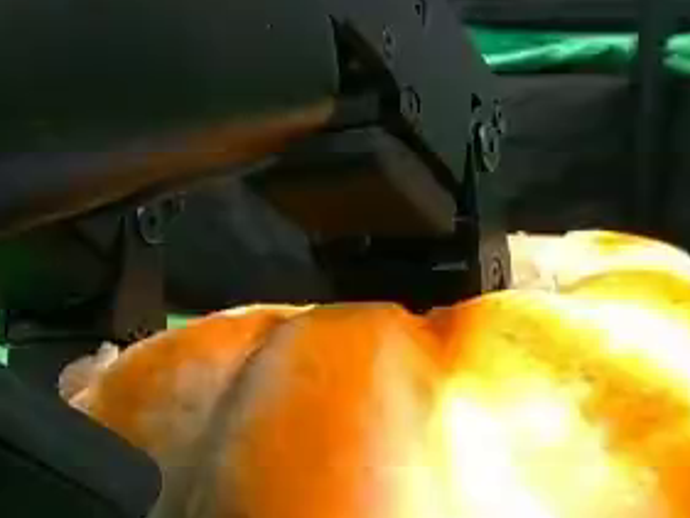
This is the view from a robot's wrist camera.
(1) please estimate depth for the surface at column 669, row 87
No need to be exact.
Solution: Approx. 74 cm.
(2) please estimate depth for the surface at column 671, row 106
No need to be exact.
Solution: Approx. 74 cm.
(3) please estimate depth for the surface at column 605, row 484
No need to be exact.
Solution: Approx. 12 cm.
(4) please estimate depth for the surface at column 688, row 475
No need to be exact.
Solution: Approx. 12 cm.
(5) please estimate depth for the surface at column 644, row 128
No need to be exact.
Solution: Approx. 75 cm.
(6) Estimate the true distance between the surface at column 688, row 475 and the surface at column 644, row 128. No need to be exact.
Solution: Approx. 67 cm.
